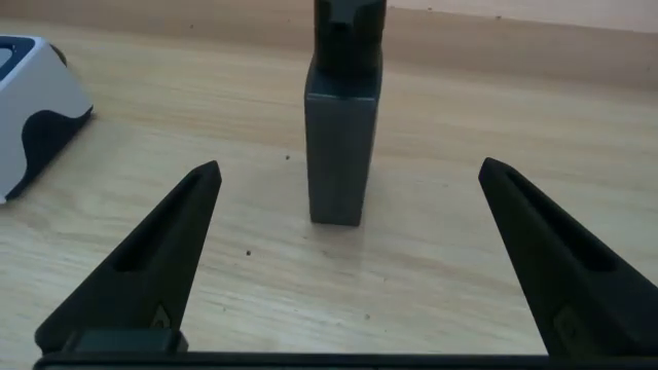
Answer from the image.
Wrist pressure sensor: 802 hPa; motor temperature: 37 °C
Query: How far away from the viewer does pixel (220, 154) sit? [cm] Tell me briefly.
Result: Pixel (220, 154) sits about 26.9 cm away.
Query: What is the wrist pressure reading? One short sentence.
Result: The wrist pressure reading is 802 hPa.
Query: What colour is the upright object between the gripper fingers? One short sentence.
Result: It is black.
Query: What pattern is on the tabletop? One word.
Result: Woodgrain
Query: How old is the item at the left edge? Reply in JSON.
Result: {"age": null, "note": "can't tell from the photo"}
